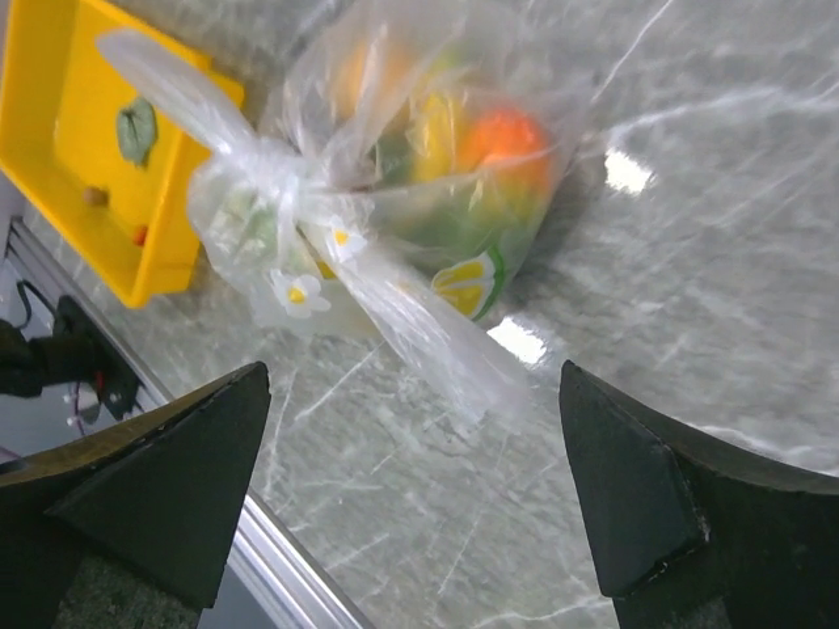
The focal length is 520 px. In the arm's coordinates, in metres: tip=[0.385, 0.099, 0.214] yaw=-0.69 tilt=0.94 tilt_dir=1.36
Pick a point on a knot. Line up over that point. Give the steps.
Knot: at (282, 184)
Going straight down, the gripper lands at: (599, 320)
Error right in the image ≈ -0.147 m
Error up in the image ≈ 0.081 m
Image right, in the arm's axes = (cos(yaw), sin(yaw)) = (cos(-0.69), sin(-0.69)) = (0.771, -0.637)
Image up, in the arm's axes = (-sin(yaw), cos(yaw)) = (0.637, 0.771)
Move = error right · image right + error up · image up = -0.147 · (0.771, -0.637) + 0.081 · (0.637, 0.771) = (-0.062, 0.156) m
New position = tip + move = (0.385, 0.099) + (-0.062, 0.156) = (0.323, 0.255) m
Length of the move = √((-0.062)² + 0.156²) = 0.168 m
Lined up to begin with (within 0.02 m)? 0.168 ≥ 0.02, so no
